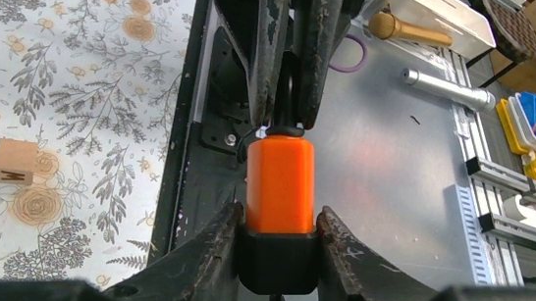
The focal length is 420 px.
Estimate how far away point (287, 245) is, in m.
0.110
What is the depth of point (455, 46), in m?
0.935
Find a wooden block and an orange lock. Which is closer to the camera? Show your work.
Wooden block: pixel (14, 164), depth ≈ 36.3 cm
Orange lock: pixel (280, 155), depth ≈ 11.6 cm
Comparison: 11.6 < 36.3
Closer to the camera: orange lock
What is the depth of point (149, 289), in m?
0.074
